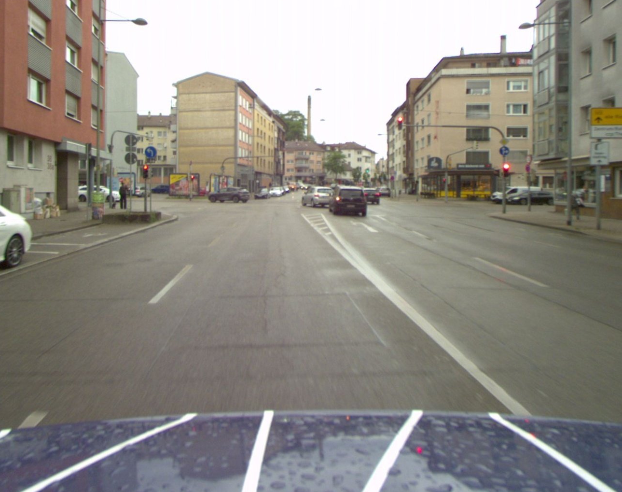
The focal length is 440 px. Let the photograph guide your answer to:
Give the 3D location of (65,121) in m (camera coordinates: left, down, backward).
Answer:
(12.18, -6.09, -20.07)

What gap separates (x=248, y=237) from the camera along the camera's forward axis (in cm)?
1474

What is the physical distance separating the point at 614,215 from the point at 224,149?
2174 inches

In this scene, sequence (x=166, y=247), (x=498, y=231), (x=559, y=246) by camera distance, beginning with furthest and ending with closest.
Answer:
(x=498, y=231) → (x=559, y=246) → (x=166, y=247)

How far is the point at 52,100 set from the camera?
1844 centimetres

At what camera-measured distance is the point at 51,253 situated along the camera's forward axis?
1076 cm

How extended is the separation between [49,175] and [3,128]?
4.42 meters

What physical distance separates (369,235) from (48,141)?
1510 cm

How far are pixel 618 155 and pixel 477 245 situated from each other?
13149mm

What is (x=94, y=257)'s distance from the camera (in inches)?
418

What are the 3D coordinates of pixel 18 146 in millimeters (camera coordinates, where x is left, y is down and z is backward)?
(12341, -4147, -16984)

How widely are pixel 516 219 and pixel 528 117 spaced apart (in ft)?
115

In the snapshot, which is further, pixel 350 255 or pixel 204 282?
pixel 350 255

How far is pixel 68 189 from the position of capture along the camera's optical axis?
71.7 ft

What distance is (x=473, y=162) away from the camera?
5327 cm

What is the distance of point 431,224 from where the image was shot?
20.3 meters

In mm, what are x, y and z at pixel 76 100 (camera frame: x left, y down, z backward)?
(12687, -7815, -21766)

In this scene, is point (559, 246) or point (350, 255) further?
point (559, 246)

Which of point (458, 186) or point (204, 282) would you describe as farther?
point (458, 186)

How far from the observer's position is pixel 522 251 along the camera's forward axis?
1244cm

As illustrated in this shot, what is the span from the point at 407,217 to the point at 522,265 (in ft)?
47.0

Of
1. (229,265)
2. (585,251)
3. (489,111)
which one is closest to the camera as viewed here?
(229,265)

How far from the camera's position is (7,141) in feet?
50.6
